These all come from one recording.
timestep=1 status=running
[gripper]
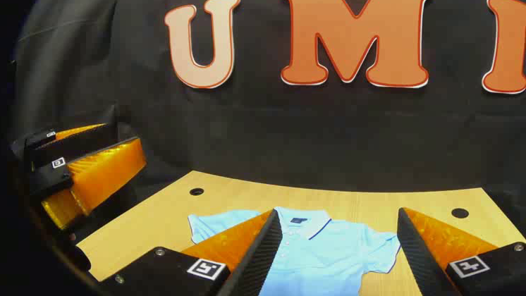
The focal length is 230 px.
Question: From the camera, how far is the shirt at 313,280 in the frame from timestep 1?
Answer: around 35.4 centimeters

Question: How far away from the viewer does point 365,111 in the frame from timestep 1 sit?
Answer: around 51.1 centimeters

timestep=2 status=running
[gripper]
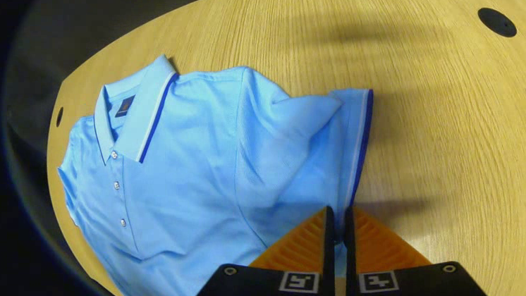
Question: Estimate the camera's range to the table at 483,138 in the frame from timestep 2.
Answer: around 10.4 centimeters

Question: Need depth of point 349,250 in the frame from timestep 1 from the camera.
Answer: around 41.6 centimeters

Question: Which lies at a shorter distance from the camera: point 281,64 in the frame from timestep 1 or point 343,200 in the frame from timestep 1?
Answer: point 281,64 in the frame from timestep 1

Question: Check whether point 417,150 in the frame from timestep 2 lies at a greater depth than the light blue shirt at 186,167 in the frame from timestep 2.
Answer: no

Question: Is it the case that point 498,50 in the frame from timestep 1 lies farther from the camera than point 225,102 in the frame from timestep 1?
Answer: no

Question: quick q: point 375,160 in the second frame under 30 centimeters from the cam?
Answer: yes

